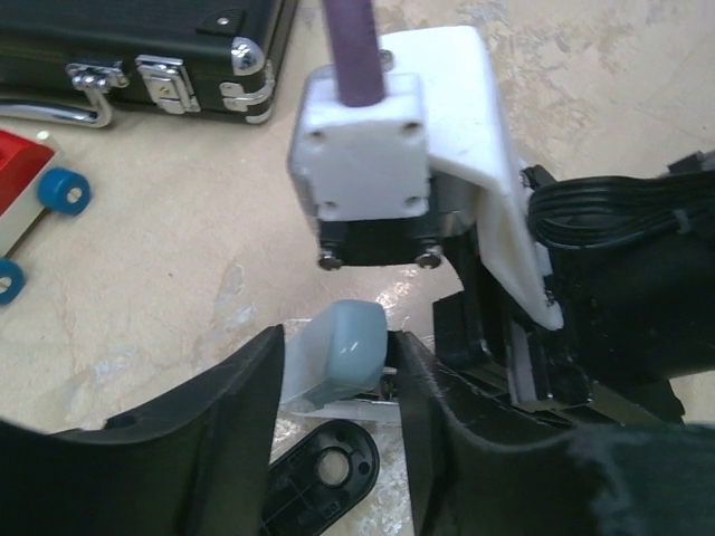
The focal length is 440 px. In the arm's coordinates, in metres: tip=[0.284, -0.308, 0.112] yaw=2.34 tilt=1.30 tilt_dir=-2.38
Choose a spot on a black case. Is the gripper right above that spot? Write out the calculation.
Black case: pixel (190, 58)
Going straight down, the gripper lands at: (340, 343)
Offset right in the picture ≈ -0.093 m
Offset up in the picture ≈ 0.182 m
Picture right, in the arm's axes = (cos(yaw), sin(yaw)) = (cos(2.34), sin(2.34)) = (-0.696, 0.718)
Picture up, in the arm's axes = (-sin(yaw), cos(yaw)) = (-0.718, -0.696)
Move = offset right * picture right + offset up * picture up = -0.093 * (-0.696, 0.718) + 0.182 * (-0.718, -0.696) = (-0.066, -0.193) m
Goal = tip + move = (0.284, -0.308) + (-0.066, -0.193) = (0.218, -0.501) m
Distance to move = sqrt((-0.066)^2 + (-0.193)^2) = 0.204 m
Lined up (within 0.02 m)? 0.204 >= 0.02, so no
